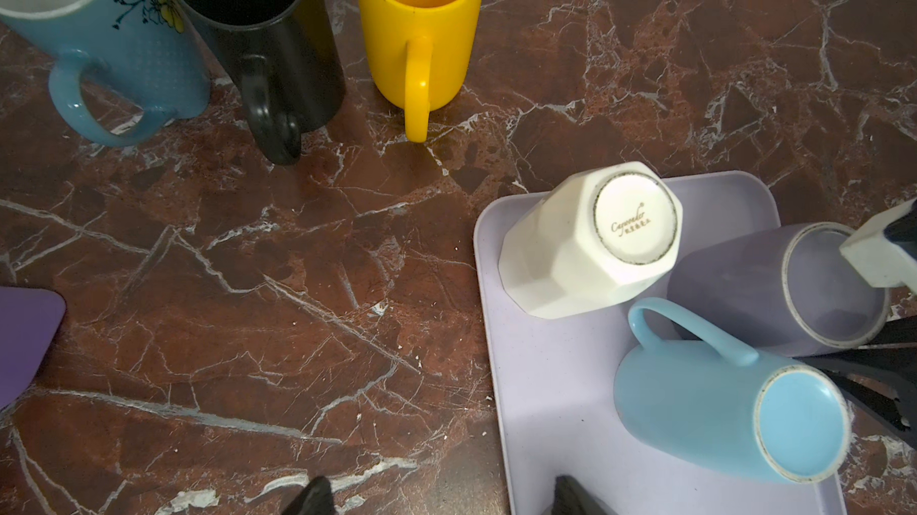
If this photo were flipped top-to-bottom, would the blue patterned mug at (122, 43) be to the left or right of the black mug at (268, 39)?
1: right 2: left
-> 2: left
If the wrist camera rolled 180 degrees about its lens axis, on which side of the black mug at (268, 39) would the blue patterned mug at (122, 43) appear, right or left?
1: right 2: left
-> 1: right
